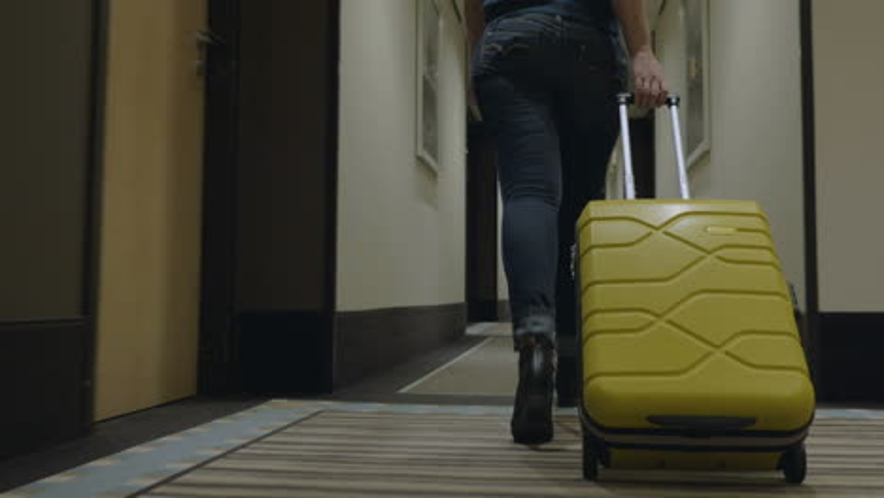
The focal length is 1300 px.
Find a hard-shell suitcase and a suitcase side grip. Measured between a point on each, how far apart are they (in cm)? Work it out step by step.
Hard-shell suitcase: pixel (688, 336), depth ≈ 248.9 cm
Suitcase side grip: pixel (701, 423), depth ≈ 241.5 cm
Difference across the image ≈ 15.7 cm
Depth difference = 248.9 − 241.5 = 7.4 cm
Total distance = √(difference across the image² + depth difference²) = √(15.7² + 7.4²) = 17.4 cm
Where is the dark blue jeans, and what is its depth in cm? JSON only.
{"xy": [548, 146], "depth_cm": 296.8}
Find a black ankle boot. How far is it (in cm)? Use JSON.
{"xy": [533, 391], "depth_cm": 280.8}
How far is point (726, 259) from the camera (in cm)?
255.3
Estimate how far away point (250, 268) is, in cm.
407.8
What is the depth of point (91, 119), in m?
3.067
